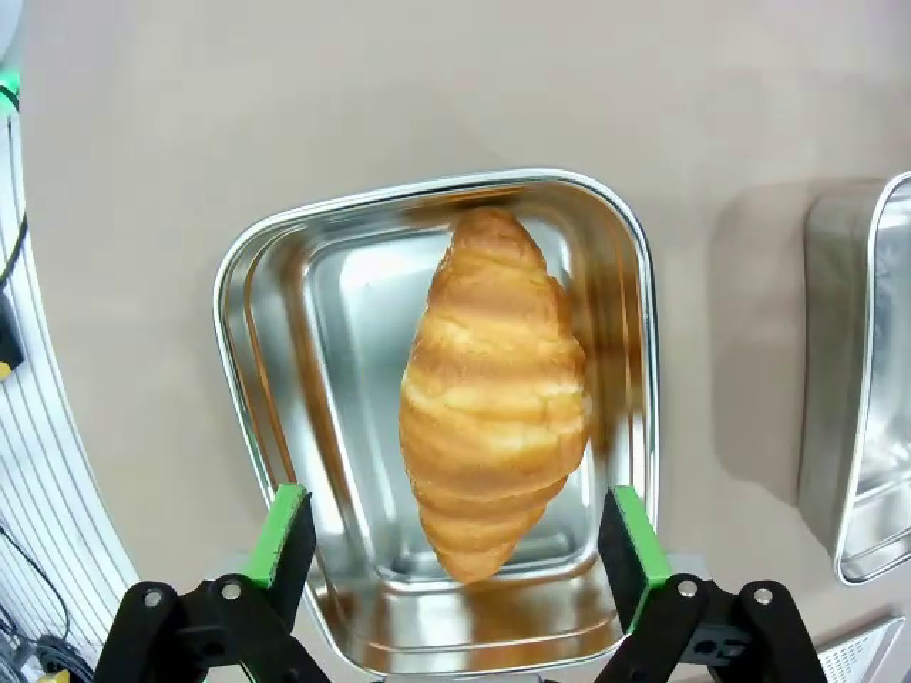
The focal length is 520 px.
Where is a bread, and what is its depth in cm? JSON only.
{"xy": [494, 392], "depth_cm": 16.0}
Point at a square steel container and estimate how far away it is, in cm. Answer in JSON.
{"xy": [281, 357], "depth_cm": 17.2}
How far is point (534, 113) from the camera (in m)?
0.18
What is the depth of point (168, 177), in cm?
18.4
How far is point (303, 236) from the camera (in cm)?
16.3
